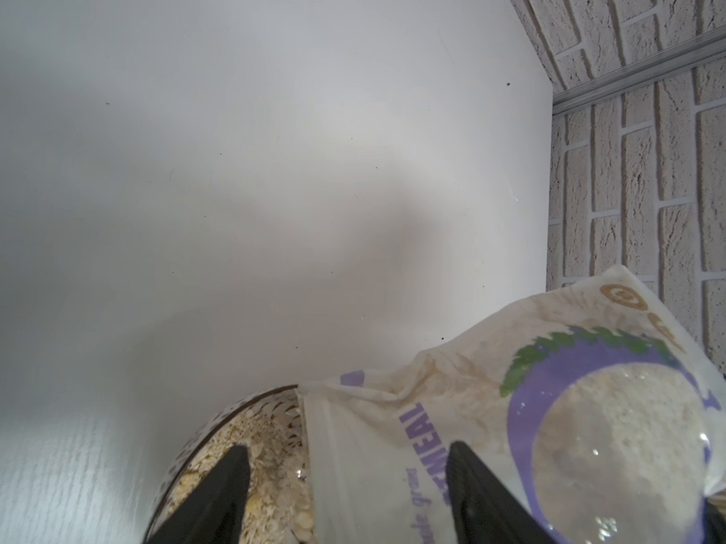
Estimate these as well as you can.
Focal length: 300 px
proximity winner the surface at (213, 527) vs the surface at (143, 87): surface at (213, 527)
shallower of the surface at (213, 333) and the surface at (659, 207): surface at (213, 333)
the surface at (22, 151) depth (from camera) (cm): 12
the surface at (377, 250)/the surface at (667, 130) closer to camera: surface at (377, 250)
distance from the surface at (213, 333) to the surface at (213, 527) (cm): 11
